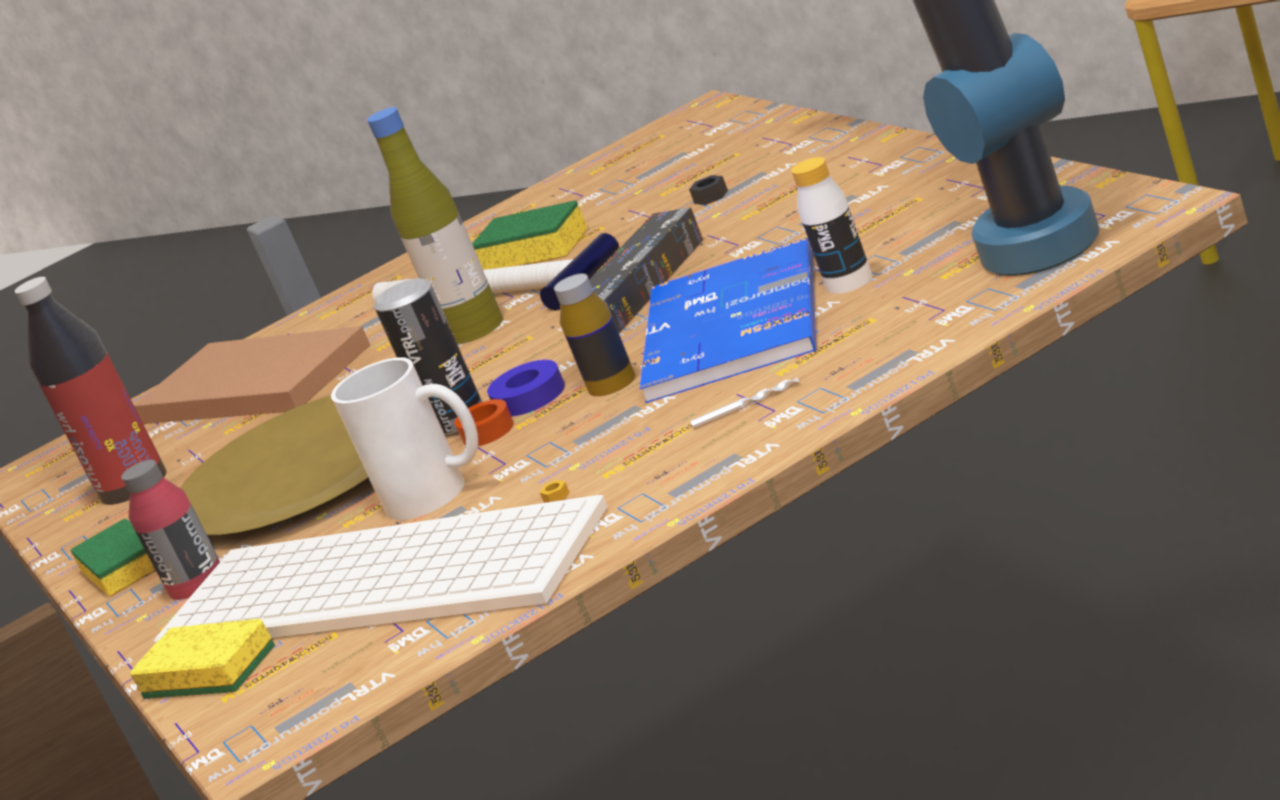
Input: From this vantage point, how far off is the spot at pixel column 438, row 563?
[A] 9 feet
[B] 15 feet
[C] 6 feet
Output: [C] 6 feet
Input: Quick one: depth of the can located at column 427, row 344?
[A] 6 feet
[B] 16 feet
[C] 25 feet
[D] 10 feet
Output: [A] 6 feet
Input: What's the camera depth reading for the box located at column 646, row 262?
[A] 12 feet
[B] 21 feet
[C] 7 feet
[D] 4 feet
Output: [C] 7 feet
